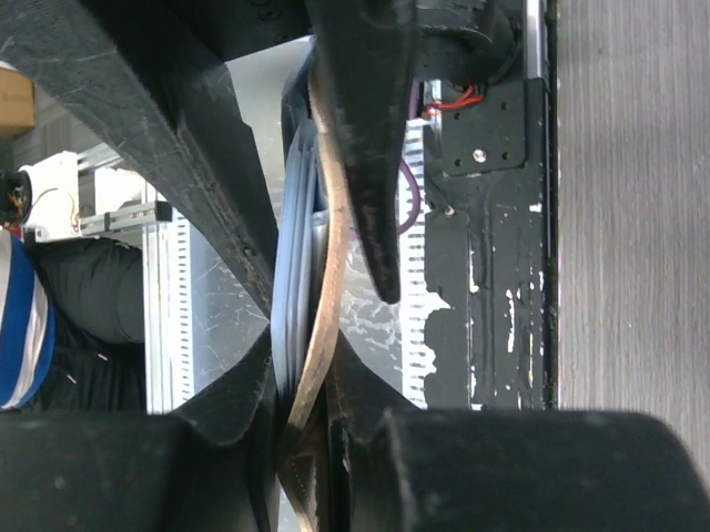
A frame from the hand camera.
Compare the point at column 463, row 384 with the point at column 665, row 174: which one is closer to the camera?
the point at column 665, row 174
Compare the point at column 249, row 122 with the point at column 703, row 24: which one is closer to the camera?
the point at column 703, row 24
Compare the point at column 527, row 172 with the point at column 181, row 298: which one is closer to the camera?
the point at column 527, row 172
